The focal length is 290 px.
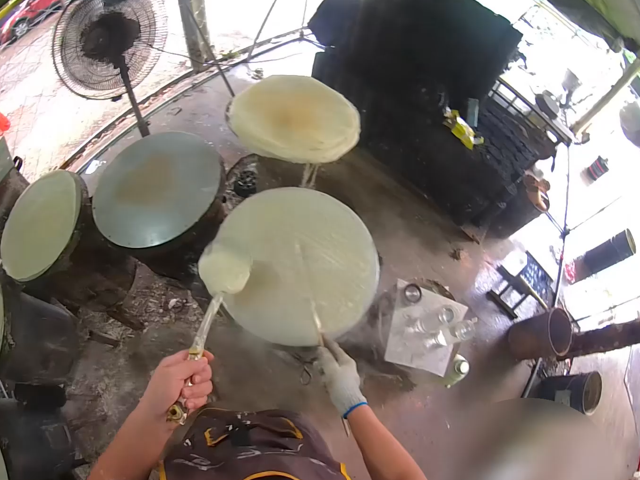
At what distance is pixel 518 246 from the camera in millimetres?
1944

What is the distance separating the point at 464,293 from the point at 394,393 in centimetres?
81.2

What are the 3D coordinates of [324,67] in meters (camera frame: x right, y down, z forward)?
(0.035, -1.082, 1.586)

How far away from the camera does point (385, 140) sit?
1608 millimetres

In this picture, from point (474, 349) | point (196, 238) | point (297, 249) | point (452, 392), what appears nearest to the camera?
point (297, 249)

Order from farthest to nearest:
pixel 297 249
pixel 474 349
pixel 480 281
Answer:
pixel 480 281
pixel 474 349
pixel 297 249

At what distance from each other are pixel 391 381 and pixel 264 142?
1278 mm

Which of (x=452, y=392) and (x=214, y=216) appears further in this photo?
(x=452, y=392)

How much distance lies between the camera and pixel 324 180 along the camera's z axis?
184.9 cm

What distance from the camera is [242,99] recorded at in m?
0.761

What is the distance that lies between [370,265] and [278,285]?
0.773 ft

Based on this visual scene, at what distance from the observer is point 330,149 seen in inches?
31.22

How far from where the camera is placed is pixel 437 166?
1521mm

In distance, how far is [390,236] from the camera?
1824 millimetres

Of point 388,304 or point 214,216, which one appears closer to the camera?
point 214,216

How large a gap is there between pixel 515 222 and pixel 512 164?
1.638 feet

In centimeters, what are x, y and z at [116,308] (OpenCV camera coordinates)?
(-86.9, 27.9, 99.2)

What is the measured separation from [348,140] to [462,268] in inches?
53.02

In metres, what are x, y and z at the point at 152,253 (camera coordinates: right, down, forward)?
(-0.440, 0.028, 0.670)

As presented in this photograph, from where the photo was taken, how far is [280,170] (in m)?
0.962

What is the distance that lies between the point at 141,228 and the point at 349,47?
1576mm

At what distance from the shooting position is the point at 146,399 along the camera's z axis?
0.250m

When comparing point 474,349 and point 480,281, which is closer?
point 474,349
